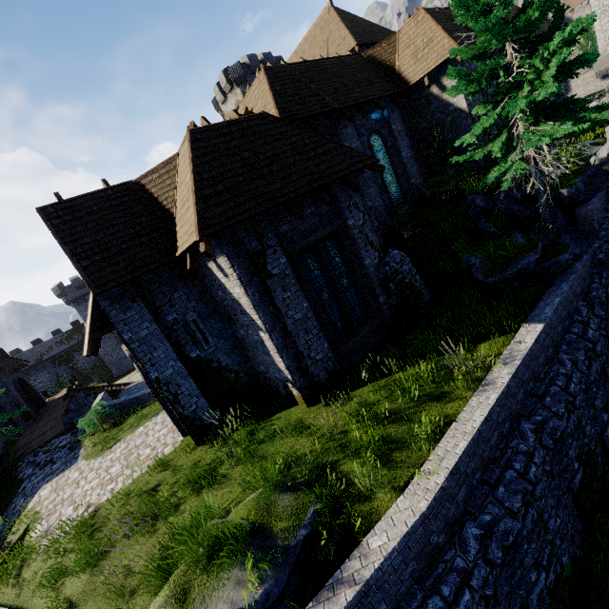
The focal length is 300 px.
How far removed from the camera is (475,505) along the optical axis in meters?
5.94

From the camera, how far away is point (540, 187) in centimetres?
1077

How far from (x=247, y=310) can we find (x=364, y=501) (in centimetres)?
555

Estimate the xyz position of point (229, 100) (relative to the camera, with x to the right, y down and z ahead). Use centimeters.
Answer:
(-901, -2461, 3672)

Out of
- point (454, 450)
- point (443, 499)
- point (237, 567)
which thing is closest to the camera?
point (237, 567)

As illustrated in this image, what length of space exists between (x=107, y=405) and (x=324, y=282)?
16105 mm

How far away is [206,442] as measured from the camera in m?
10.1

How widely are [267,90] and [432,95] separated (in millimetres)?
8919

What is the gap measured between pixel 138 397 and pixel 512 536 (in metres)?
17.4

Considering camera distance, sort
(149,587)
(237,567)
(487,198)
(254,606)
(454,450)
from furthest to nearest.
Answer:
(487,198)
(149,587)
(454,450)
(237,567)
(254,606)

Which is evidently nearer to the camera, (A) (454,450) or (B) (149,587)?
(A) (454,450)

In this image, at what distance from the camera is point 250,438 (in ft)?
29.8

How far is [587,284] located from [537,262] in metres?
1.99

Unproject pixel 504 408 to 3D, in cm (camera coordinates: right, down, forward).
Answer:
(455, 237, 692)

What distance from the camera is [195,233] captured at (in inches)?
290

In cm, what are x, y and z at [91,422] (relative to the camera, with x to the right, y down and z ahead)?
(-1134, 632, 1623)

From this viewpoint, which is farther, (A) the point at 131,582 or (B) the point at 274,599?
(A) the point at 131,582

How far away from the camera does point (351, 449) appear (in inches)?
265

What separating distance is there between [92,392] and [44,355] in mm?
27868

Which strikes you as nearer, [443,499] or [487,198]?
[443,499]

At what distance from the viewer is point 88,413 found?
16172 millimetres

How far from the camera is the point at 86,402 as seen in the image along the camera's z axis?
83.6 feet

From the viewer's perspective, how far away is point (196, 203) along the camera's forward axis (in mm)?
7848
